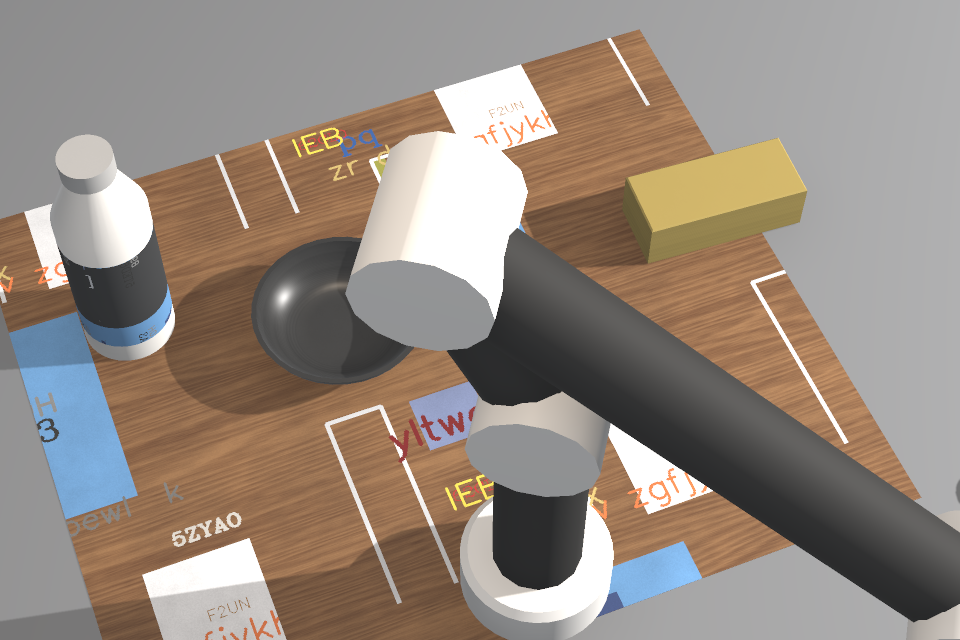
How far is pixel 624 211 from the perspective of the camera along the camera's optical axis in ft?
3.723

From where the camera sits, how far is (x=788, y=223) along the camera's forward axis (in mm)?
1130

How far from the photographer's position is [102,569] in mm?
1000

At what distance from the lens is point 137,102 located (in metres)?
1.188

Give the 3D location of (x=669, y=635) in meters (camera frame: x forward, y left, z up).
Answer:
(0.980, -0.101, -0.168)

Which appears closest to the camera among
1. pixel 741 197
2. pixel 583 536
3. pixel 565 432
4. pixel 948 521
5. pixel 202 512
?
pixel 565 432

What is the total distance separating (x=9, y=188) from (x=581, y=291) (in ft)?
1.684

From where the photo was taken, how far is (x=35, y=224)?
3.713 ft

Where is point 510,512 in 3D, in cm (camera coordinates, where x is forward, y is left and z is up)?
(89.9, -1.5, -9.4)

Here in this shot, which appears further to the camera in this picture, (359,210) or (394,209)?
(359,210)

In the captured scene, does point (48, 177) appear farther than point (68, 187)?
Yes

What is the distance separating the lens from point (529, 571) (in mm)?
940

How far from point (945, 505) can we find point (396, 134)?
0.411 meters

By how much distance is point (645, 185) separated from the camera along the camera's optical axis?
3.635 feet

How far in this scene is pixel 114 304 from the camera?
102.8 centimetres

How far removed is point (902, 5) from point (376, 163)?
37.5 centimetres

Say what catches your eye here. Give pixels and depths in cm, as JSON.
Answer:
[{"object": "bottle", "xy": [110, 252], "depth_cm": 99.0}]

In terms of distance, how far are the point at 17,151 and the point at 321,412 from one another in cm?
27.9
